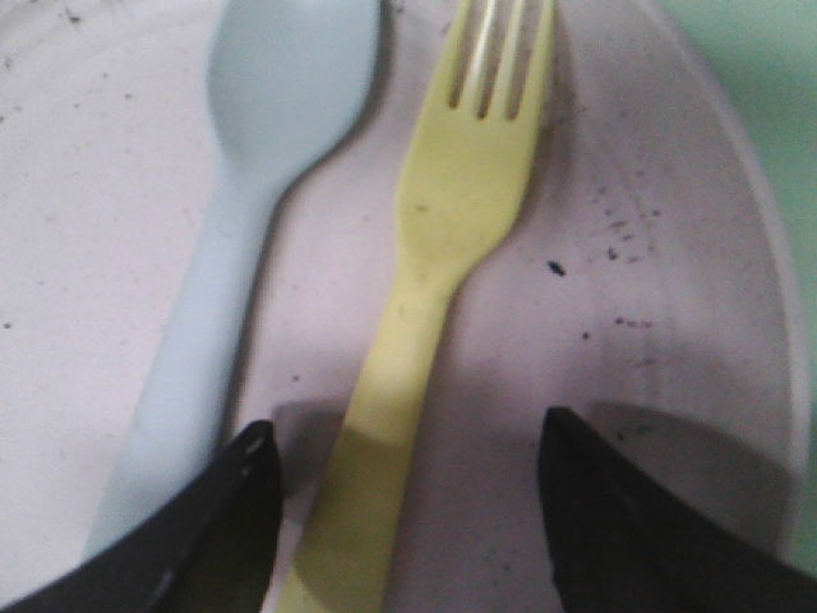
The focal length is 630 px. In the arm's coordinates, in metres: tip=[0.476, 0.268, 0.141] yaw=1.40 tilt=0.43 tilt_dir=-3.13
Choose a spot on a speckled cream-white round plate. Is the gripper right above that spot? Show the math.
Speckled cream-white round plate: pixel (636, 305)
Spot straight below the gripper: (421, 463)
Offset right in the picture ≈ 0.042 m
Offset up in the picture ≈ 0.029 m
Picture right, in the arm's axes = (cos(yaw), sin(yaw)) = (cos(1.40), sin(1.40)) = (0.170, 0.985)
Picture up, in the arm's axes = (-sin(yaw), cos(yaw)) = (-0.985, 0.170)
Move = offset right × picture right + offset up × picture up = 0.042 × (0.170, 0.985) + 0.029 × (-0.985, 0.170) = (-0.021, 0.046) m
Target = tip + move = (0.476, 0.268) + (-0.021, 0.046) = (0.455, 0.314) m
Length of the move = √((-0.021)² + 0.046²) = 0.051 m
Lined up (within 0.02 m)? 0.051 ≥ 0.02, so no
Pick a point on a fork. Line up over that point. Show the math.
Fork: pixel (466, 169)
Spot straight below the gripper: (421, 463)
Offset right in the picture ≈ 0.010 m
Offset up in the picture ≈ 0.055 m
Picture right, in the arm's axes = (cos(yaw), sin(yaw)) = (cos(1.40), sin(1.40)) = (0.170, 0.985)
Picture up, in the arm's axes = (-sin(yaw), cos(yaw)) = (-0.985, 0.170)
Move = offset right × picture right + offset up × picture up = 0.010 × (0.170, 0.985) + 0.055 × (-0.985, 0.170) = (-0.052, 0.019) m
Target = tip + move = (0.476, 0.268) + (-0.052, 0.019) = (0.424, 0.287) m
Length of the move = √((-0.052)² + 0.019²) = 0.055 m
Lined up before the move (within 0.02 m)? 0.055 ≥ 0.02, so no
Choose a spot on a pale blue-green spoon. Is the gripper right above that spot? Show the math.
Pale blue-green spoon: pixel (294, 60)
Spot straight below the gripper: (421, 463)
Offset right in the picture ≈ -0.024 m
Offset up in the picture ≈ 0.079 m
Picture right, in the arm's axes = (cos(yaw), sin(yaw)) = (cos(1.40), sin(1.40)) = (0.170, 0.985)
Picture up, in the arm's axes = (-sin(yaw), cos(yaw)) = (-0.985, 0.170)
Move = offset right × picture right + offset up × picture up = -0.024 × (0.170, 0.985) + 0.079 × (-0.985, 0.170) = (-0.082, -0.010) m
Target = tip + move = (0.476, 0.268) + (-0.082, -0.010) = (0.394, 0.258) m
Length of the move = √((-0.082)² + (-0.010)²) = 0.083 m
Lined up (within 0.02 m)? 0.083 ≥ 0.02, so no
